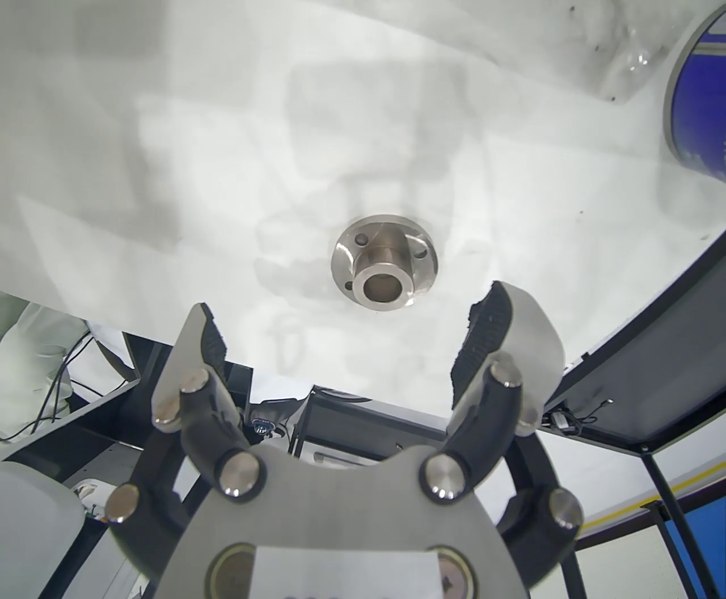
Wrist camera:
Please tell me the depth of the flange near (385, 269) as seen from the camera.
12.5 cm.

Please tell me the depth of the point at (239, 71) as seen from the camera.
10.2 cm.

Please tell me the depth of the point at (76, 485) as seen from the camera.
42.3 cm.

